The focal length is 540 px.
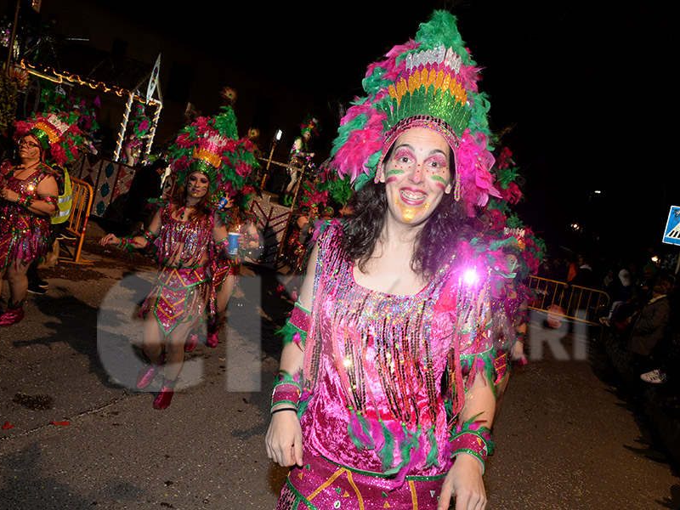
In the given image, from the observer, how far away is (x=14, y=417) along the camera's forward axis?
381 centimetres

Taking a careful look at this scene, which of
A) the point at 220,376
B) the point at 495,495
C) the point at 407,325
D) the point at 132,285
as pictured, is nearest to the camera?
the point at 407,325

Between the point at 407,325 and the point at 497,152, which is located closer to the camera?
the point at 407,325

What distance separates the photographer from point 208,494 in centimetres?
348

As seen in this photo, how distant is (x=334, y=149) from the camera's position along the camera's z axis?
2.24 m

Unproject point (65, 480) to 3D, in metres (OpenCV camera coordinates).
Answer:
(-1.66, 1.37, 3.24)

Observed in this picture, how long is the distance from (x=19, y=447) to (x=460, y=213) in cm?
322

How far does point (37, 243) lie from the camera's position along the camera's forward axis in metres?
5.27

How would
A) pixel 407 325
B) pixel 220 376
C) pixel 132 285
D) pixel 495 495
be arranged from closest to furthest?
1. pixel 407 325
2. pixel 495 495
3. pixel 220 376
4. pixel 132 285

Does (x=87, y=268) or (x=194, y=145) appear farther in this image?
(x=87, y=268)

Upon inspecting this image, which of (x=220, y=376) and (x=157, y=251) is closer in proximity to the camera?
(x=157, y=251)

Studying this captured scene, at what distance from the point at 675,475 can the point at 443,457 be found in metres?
5.43

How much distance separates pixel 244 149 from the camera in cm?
535

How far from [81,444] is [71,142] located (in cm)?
334

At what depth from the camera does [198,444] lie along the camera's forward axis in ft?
13.4

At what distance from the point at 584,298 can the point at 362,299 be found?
1509cm

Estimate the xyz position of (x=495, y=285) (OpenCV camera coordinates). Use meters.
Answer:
(0.59, 0.11, 2.08)

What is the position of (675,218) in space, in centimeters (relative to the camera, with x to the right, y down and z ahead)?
(686, -76, 1120)

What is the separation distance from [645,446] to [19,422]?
260 inches

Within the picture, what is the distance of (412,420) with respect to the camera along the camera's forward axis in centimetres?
177

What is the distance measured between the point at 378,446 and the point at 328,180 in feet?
13.9

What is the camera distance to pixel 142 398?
4611 millimetres

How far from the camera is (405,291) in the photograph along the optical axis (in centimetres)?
188
